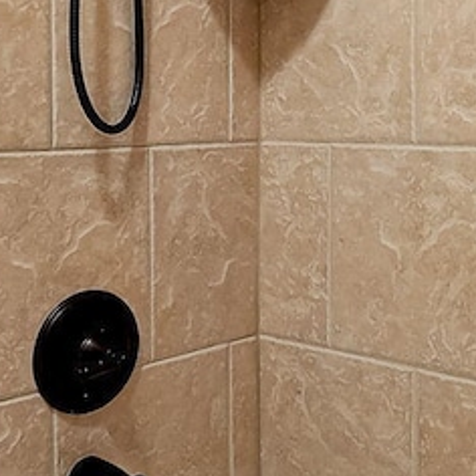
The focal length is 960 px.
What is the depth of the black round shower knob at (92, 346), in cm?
129.4
